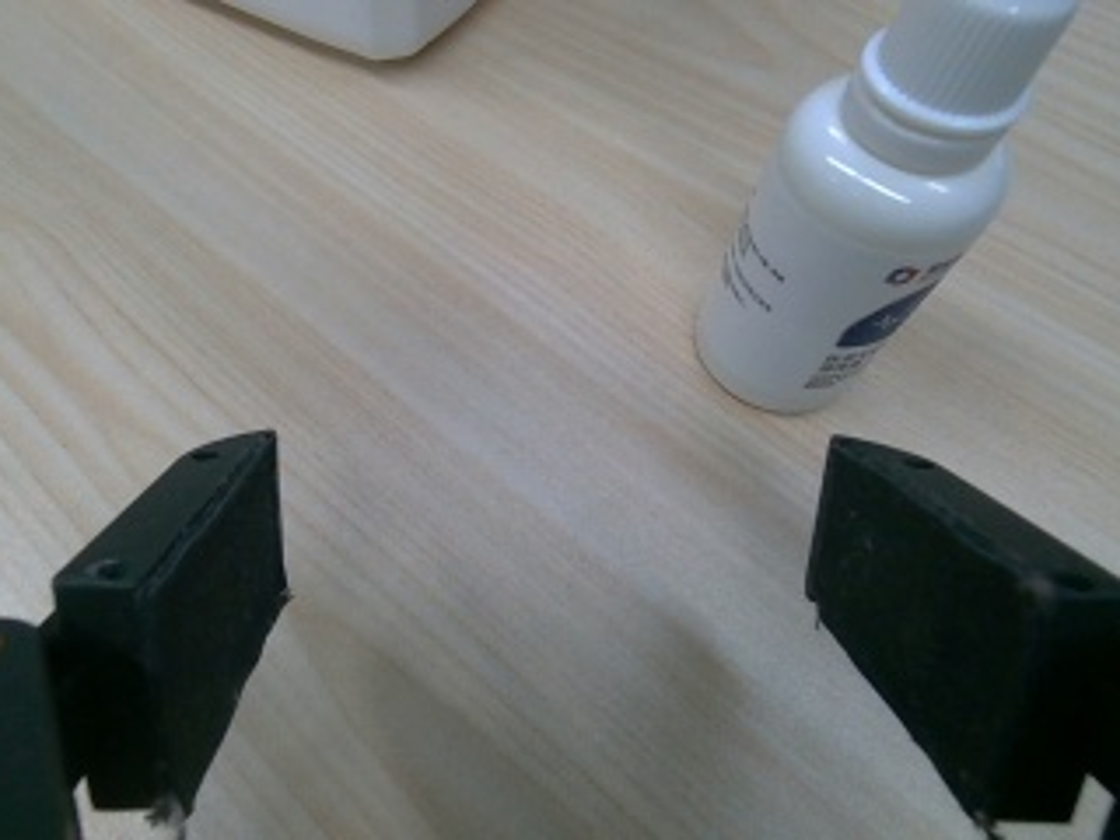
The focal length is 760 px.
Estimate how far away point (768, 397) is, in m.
0.138
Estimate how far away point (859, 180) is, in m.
0.099
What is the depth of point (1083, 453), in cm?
14.1
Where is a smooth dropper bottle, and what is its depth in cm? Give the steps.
Position in the image: (866, 218)
Edge pixels: (784, 136), (977, 236)
Size in pixels = sqrt((977 - 784)^2 + (236 - 136)^2) = 217 px
True size ≈ 2.9 cm
Depth = focal length * true size / size in pixels = 760 * 2.9 / 217 = 10.2 cm
